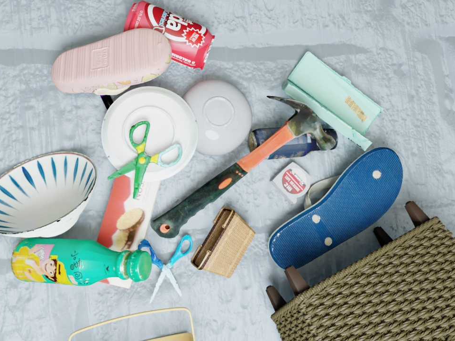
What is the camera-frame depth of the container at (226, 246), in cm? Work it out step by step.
Edge pixels: (233, 209), (198, 269)
True size parallel to the image plane ≈ 11.8 cm
Size in pixels = √((233 − 198)² + (269 − 209)²) = 69 px
Focal length ≈ 430 px
Distance = focal length × true size / size in pixels = 430 × 11.8 / 69 = 73.5 cm
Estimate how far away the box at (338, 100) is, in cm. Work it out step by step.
Edge pixels: (286, 80), (371, 143)
True size parallel to the image plane ≈ 19.4 cm
Size in pixels = √((371 − 286)² + (143 − 80)²) = 106 px
Distance = focal length × true size / size in pixels = 430 × 19.4 / 106 = 78.7 cm
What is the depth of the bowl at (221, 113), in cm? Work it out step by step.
Edge pixels: (217, 79), (217, 155)
True size parallel to the image plane ≈ 13.1 cm
Size in pixels = 155 − 79 = 76 px
Distance = focal length × true size / size in pixels = 430 × 13.1 / 76 = 74.1 cm
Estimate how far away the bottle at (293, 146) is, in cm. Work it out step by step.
Edge pixels: (247, 142), (337, 142)
True size parallel to the image plane ≈ 16.2 cm
Size in pixels = 337 − 247 = 90 px
Distance = focal length × true size / size in pixels = 430 × 16.2 / 90 = 77.4 cm
